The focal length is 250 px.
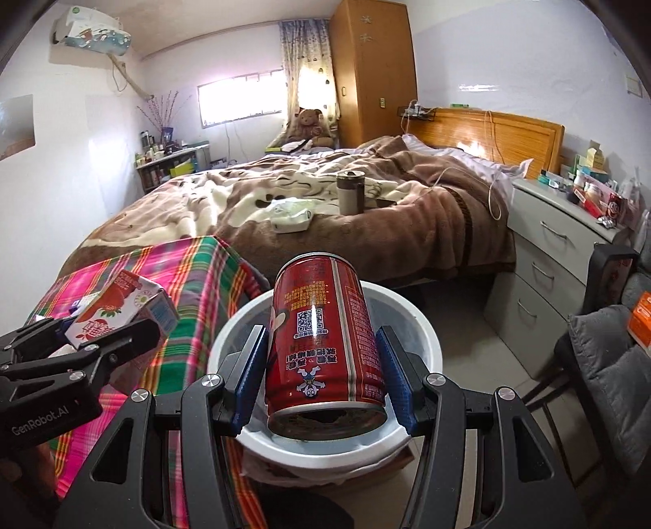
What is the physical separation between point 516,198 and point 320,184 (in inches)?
26.06

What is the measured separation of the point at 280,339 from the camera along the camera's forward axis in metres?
0.10

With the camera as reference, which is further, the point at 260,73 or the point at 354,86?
the point at 260,73

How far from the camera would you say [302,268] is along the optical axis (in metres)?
0.12

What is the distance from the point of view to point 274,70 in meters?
1.98

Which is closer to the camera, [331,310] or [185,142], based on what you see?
[331,310]

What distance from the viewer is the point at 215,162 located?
7.768 ft

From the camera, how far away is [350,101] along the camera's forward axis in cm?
179.5

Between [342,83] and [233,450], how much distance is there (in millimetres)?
2552

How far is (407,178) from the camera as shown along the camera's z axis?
1.02 meters

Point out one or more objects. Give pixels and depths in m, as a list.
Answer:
- white bin (423, 330): 0.241 m
- red can (325, 337): 0.089 m

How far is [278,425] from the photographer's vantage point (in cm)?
8.0

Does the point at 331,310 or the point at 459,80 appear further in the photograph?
the point at 459,80

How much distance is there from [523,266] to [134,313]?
2.967ft

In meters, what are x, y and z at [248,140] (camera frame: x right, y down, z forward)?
(-0.759, -1.389, 2.353)

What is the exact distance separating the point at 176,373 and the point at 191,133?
280.3 centimetres

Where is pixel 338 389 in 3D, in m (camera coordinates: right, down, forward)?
(0.006, 0.038, 0.074)

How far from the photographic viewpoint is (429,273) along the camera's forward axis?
689 mm
